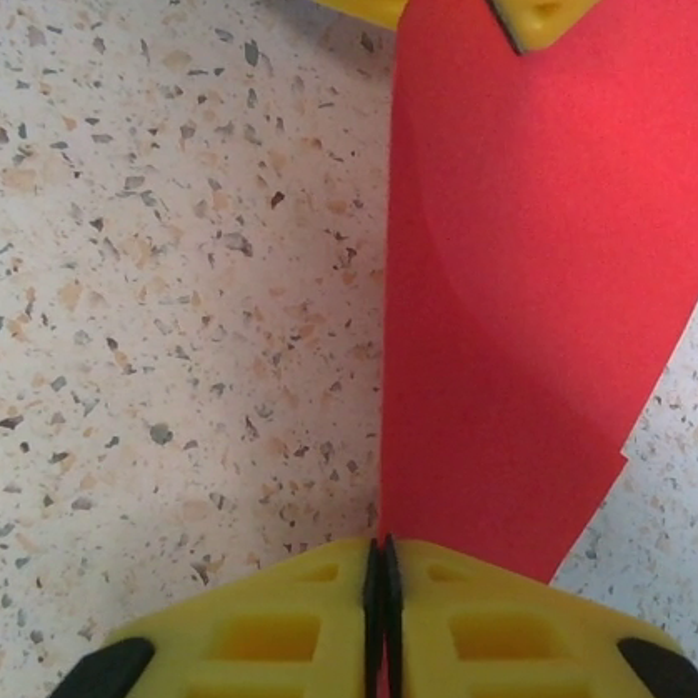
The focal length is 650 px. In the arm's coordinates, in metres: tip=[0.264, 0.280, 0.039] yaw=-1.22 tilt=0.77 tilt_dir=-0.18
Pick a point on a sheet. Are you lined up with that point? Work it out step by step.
Sheet: pixel (553, 257)
Going straight down, the gripper lands at: (310, 546)
Error right in the picture ≈ 0.046 m
Error up in the picture ≈ 0.056 m
Picture right, in the arm's axes = (cos(yaw), sin(yaw)) = (cos(-1.22), sin(-1.22)) = (0.344, -0.939)
Picture up, in the arm's axes = (-sin(yaw), cos(yaw)) = (0.939, 0.344)
Move = error right × picture right + error up × picture up = 0.046 × (0.344, -0.939) + 0.056 × (0.939, 0.344) = (0.068, -0.024) m
Goal = tip + move = (0.264, 0.280) + (0.068, -0.024) = (0.332, 0.256) m
Length of the move = √(0.068² + (-0.024)²) = 0.072 m
Lined up (within 0.02 m)? 0.072 ≥ 0.02, so no
